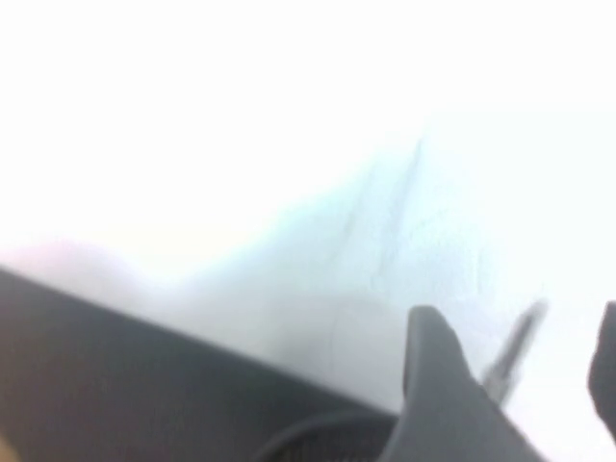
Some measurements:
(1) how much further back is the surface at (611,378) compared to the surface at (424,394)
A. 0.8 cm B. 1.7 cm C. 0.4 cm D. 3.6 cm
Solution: D.
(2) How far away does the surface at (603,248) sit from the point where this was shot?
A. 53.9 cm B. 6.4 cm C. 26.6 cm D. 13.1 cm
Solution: C.
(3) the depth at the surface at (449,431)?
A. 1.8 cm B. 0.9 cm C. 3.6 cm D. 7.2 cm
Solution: D.
